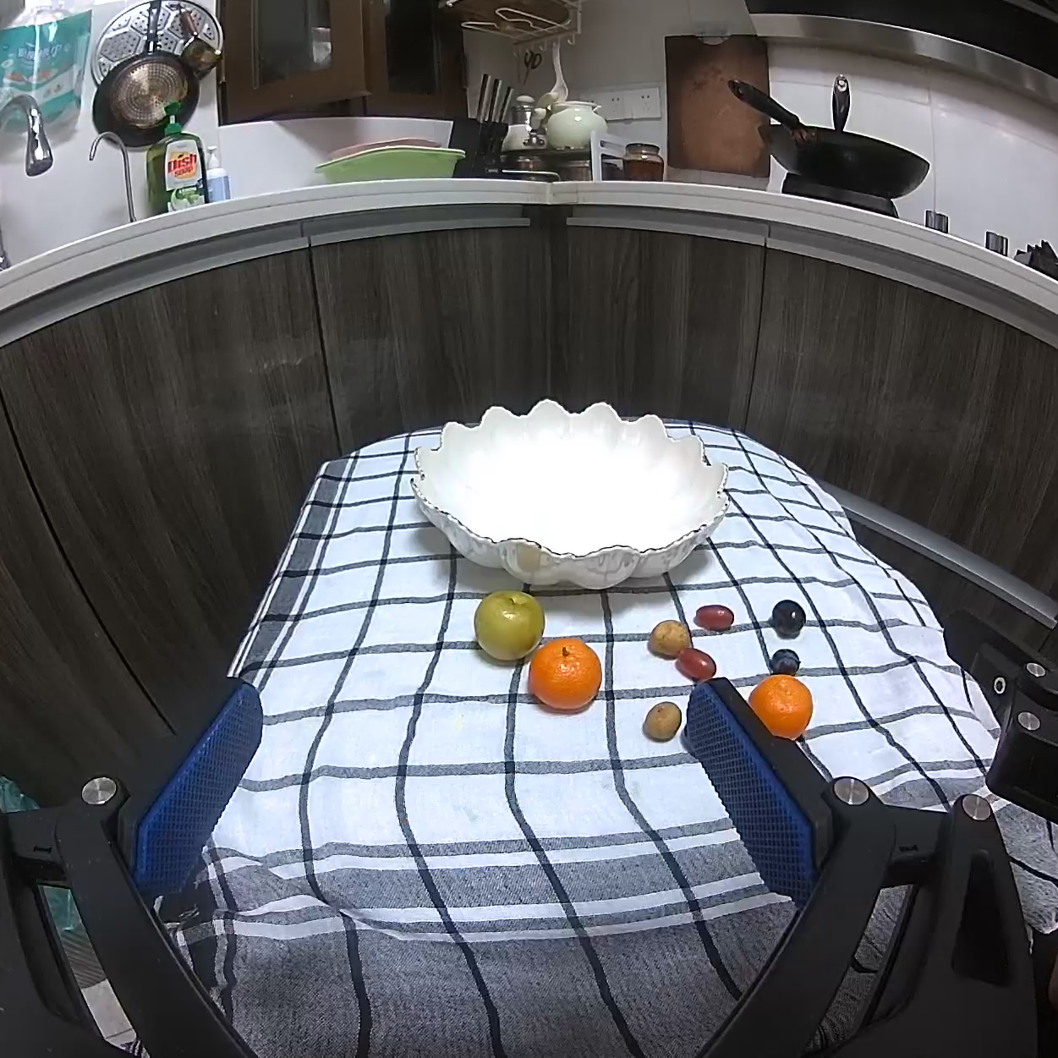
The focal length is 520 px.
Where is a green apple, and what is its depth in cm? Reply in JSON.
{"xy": [511, 621], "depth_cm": 33.3}
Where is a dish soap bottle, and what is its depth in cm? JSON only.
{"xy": [177, 170], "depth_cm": 66.5}
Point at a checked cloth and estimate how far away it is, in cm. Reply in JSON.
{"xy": [440, 865], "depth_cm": 23.0}
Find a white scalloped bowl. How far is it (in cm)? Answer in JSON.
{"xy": [590, 498], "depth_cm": 51.8}
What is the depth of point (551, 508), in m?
0.506
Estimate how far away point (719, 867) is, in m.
0.210
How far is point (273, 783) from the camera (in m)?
0.270
